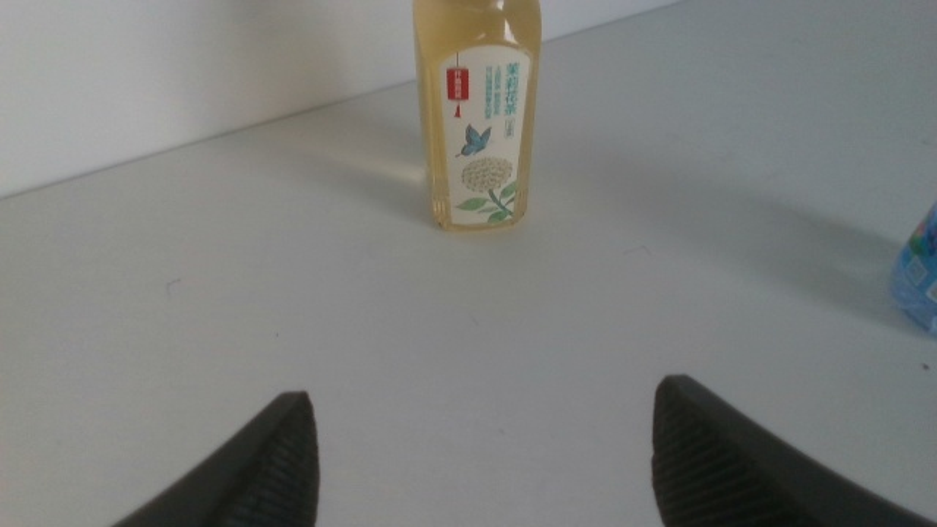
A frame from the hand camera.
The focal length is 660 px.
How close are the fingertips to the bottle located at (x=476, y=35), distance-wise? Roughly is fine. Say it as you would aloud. twenty-two centimetres
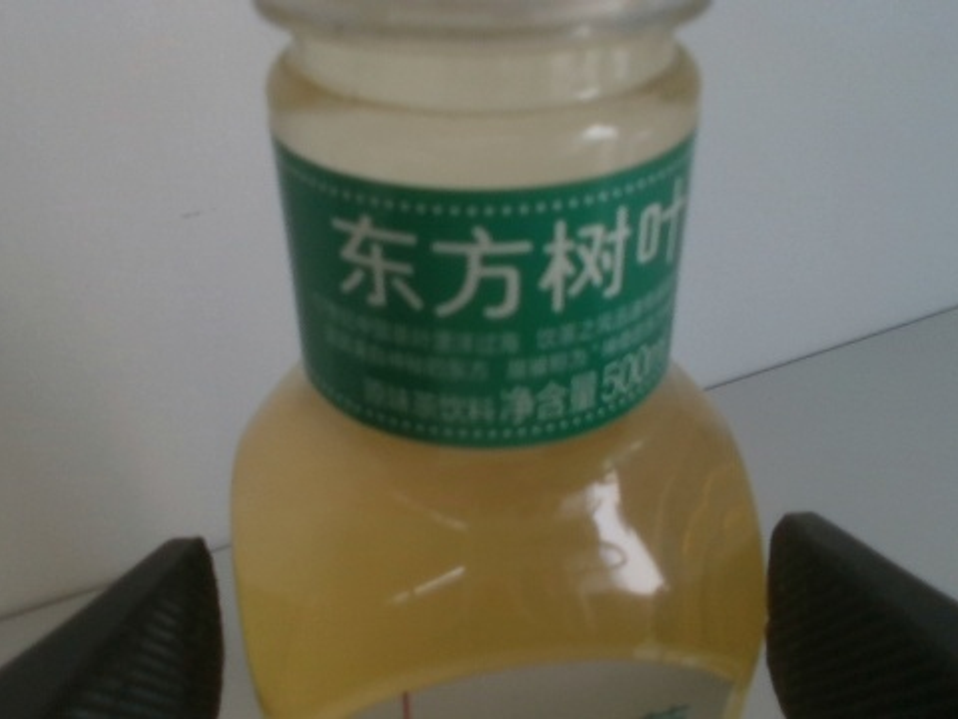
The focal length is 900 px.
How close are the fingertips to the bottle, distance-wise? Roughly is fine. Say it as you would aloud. seventeen centimetres
